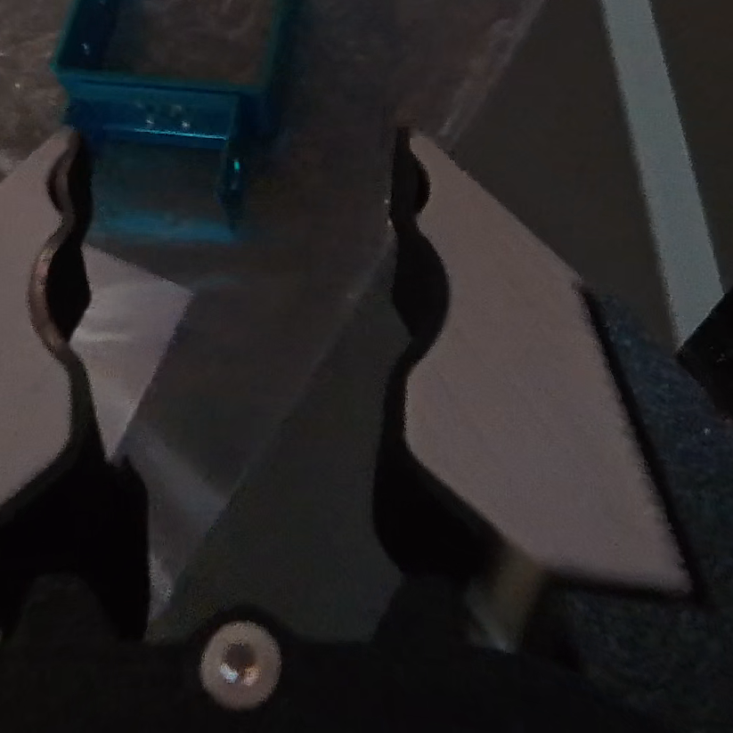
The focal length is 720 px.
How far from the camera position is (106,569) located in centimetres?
16.2

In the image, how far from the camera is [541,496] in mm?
76

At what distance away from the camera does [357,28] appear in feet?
0.62

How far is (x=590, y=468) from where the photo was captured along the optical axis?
3.10 inches
